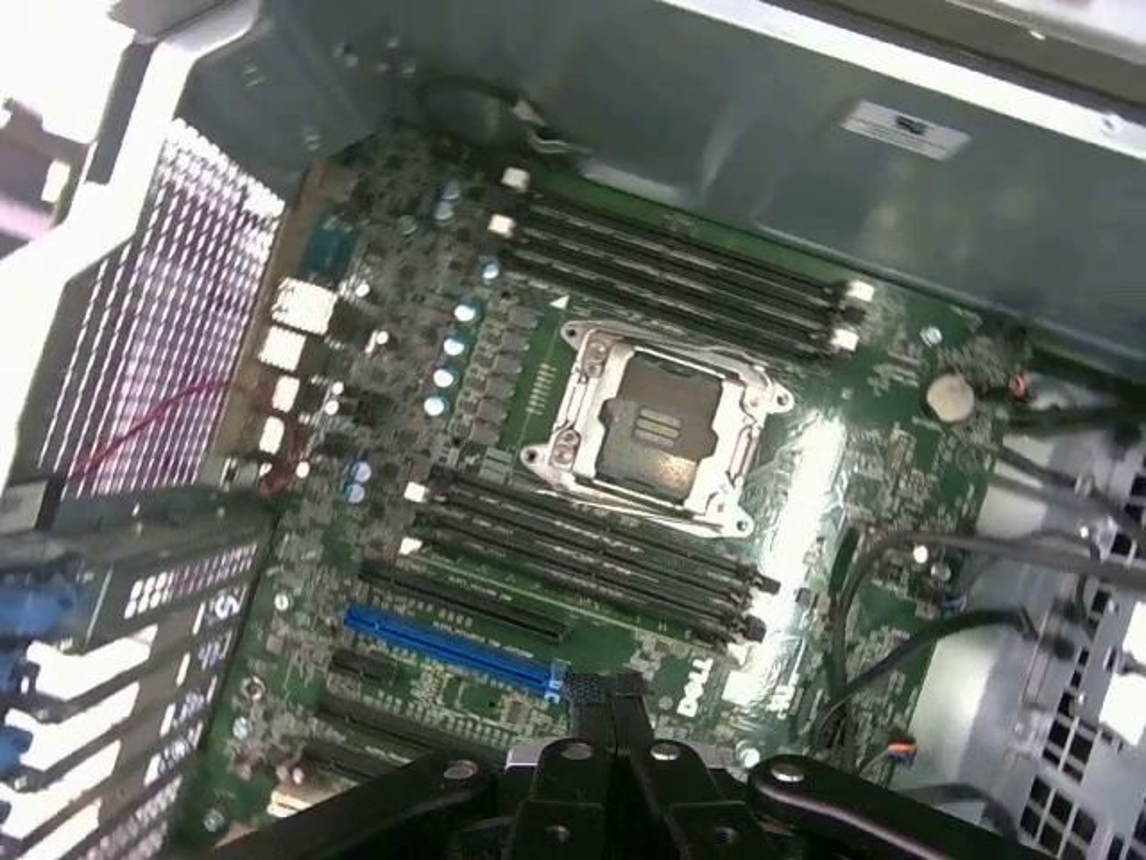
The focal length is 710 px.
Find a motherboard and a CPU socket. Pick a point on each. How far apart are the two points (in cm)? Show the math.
Motherboard: at (598, 429), depth: about 29.6 cm
CPU socket: at (658, 421), depth: about 29.9 cm
Difference in the image plane: about 2.5 cm
Depth difference = 29.9 - 29.6 = 0.3 cm
Straight-line distance = sqrt(difference in the image plane^2 + depth difference^2) = sqrt(2.5^2 + 0.3^2) = 2.5 cm
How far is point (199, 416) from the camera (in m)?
0.26
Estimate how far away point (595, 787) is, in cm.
9.6
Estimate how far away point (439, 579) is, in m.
0.30
